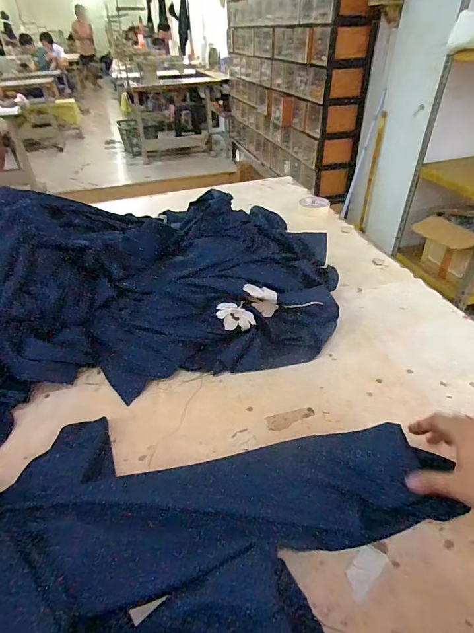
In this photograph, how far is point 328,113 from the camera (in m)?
2.03

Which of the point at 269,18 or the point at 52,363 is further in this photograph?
the point at 269,18

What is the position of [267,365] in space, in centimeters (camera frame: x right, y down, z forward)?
(4.8, 7.7, 58.2)

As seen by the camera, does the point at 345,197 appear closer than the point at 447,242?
No

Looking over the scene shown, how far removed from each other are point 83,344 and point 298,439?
0.35 m

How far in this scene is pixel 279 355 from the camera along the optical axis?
1.916 ft

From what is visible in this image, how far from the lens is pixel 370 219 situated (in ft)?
6.82

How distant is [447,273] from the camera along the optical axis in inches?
66.16

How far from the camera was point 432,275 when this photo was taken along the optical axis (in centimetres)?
176.5

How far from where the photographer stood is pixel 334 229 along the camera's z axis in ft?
2.94

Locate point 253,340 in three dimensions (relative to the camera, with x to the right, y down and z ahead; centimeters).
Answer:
(2.7, 3.8, 58.4)

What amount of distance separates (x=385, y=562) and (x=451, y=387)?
0.887 ft

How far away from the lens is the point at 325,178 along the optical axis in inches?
89.59

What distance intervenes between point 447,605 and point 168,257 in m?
0.58

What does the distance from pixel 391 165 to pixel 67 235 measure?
1.71m

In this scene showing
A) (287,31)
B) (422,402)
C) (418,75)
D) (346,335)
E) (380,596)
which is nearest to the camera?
(380,596)

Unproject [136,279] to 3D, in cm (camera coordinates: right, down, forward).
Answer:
(-17.2, -6.3, 63.1)

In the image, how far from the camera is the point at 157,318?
1.924 ft

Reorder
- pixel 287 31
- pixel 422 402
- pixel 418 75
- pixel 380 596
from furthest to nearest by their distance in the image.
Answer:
pixel 287 31 → pixel 418 75 → pixel 422 402 → pixel 380 596

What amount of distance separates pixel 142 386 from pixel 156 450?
0.11 metres

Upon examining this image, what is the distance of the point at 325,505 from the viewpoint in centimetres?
38.9

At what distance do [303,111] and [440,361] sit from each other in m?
2.09

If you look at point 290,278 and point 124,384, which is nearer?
point 124,384
